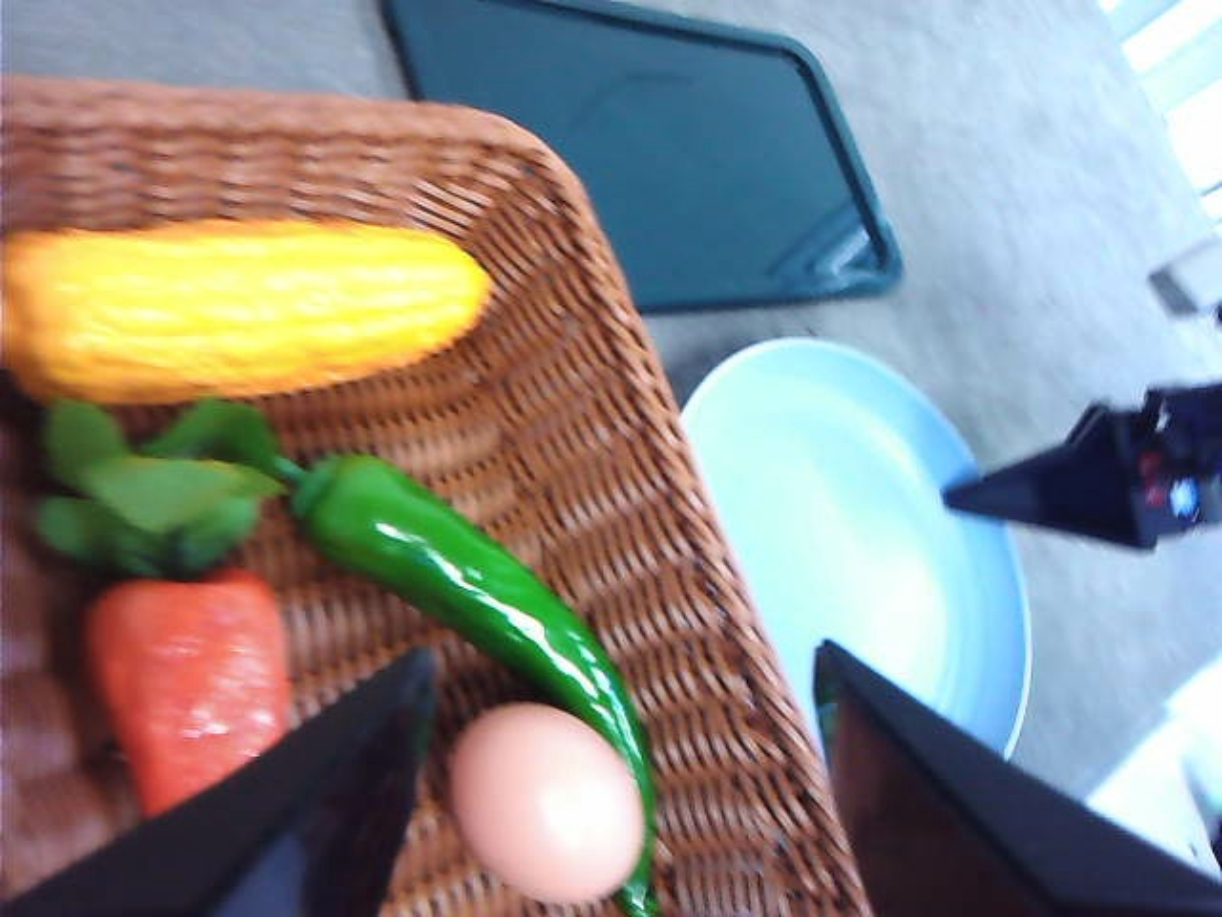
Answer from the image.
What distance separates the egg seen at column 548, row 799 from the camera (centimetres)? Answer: It's about 22.4 cm away.
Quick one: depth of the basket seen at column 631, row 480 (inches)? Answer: About 11.0 in from the camera.
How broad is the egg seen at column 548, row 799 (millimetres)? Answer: Somewhere near 59 mm.
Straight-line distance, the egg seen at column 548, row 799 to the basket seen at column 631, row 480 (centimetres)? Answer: About 9.9 cm, straight-line.
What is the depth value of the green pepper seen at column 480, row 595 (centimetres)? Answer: Depth: 24.3 cm.
